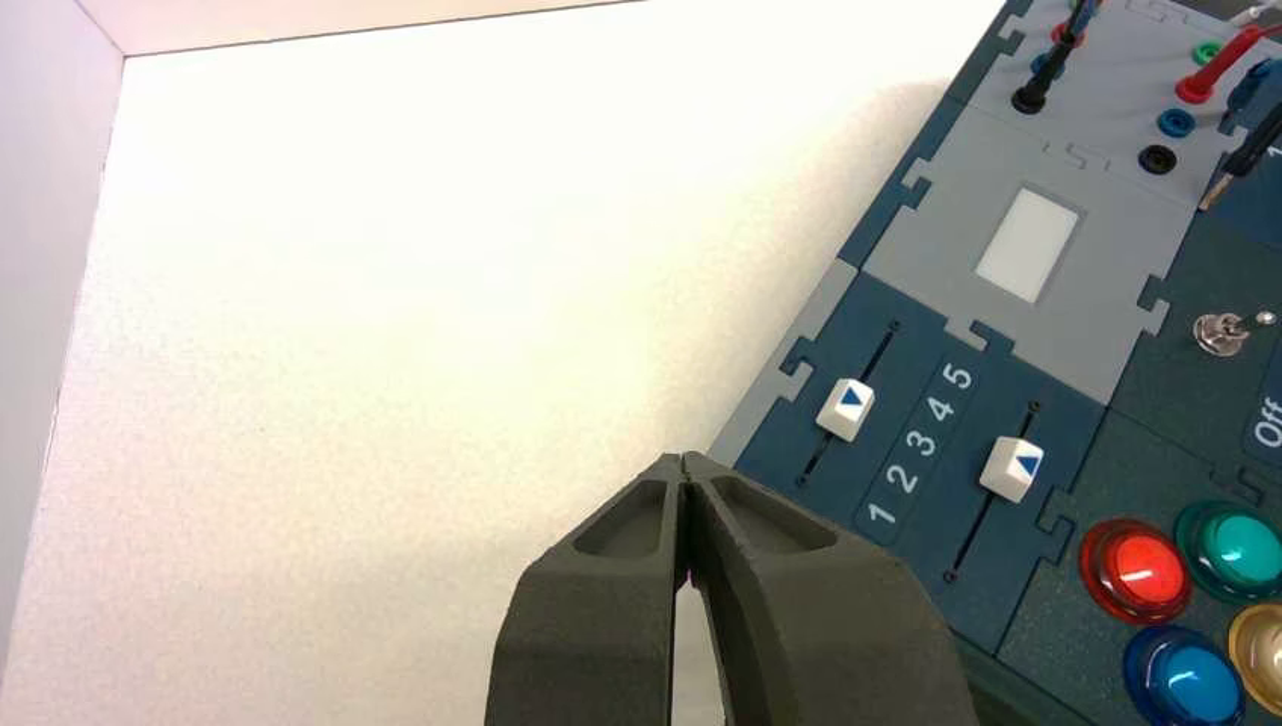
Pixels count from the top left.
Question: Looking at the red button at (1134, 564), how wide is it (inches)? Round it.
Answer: 1 inch.

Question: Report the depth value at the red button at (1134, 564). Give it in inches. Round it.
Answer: 8 inches.

